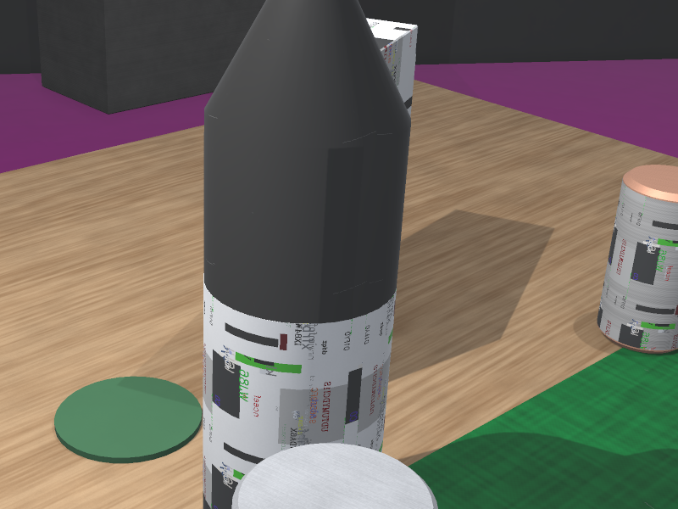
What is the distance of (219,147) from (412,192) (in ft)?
1.97

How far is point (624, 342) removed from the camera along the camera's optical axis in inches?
29.51

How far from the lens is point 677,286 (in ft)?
2.37

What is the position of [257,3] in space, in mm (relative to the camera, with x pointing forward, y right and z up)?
(3455, -269, 825)

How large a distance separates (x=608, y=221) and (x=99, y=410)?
53.3 cm

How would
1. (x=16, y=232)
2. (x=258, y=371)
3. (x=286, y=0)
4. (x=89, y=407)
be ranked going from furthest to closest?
(x=16, y=232) > (x=89, y=407) > (x=258, y=371) > (x=286, y=0)

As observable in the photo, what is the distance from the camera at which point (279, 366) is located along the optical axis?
0.45 m

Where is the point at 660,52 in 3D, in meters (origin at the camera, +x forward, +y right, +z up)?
(4.212, 1.291, 0.812)

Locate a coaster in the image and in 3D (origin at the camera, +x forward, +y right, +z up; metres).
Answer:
[128, 420], at (0.633, -0.127, -0.100)

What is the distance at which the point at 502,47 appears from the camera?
4.00 m

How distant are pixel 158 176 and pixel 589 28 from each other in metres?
3.36

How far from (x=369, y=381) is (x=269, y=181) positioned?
4.27 inches

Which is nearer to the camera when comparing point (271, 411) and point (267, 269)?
point (267, 269)

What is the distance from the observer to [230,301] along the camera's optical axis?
447mm

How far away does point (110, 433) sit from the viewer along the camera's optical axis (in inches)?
24.41

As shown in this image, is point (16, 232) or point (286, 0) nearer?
point (286, 0)

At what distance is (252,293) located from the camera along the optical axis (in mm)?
438

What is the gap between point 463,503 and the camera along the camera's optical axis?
1.914 ft
